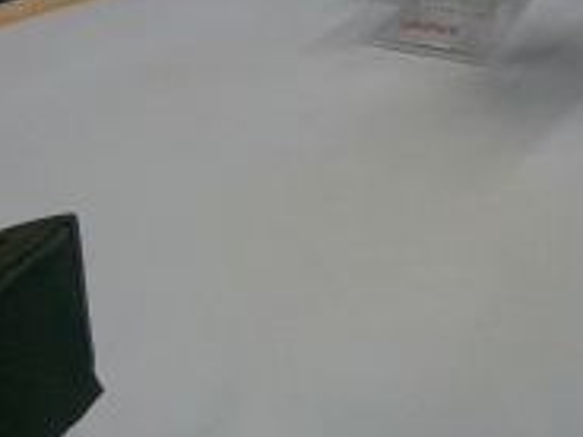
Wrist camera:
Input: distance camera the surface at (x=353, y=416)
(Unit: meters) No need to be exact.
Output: 0.21
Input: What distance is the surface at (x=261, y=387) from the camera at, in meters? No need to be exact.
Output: 0.22
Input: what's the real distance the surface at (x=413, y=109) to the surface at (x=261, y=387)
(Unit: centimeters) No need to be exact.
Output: 21
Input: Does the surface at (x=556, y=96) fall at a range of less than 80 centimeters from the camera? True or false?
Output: True.
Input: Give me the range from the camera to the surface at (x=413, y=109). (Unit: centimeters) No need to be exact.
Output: 38
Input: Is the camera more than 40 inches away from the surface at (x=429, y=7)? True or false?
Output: False.
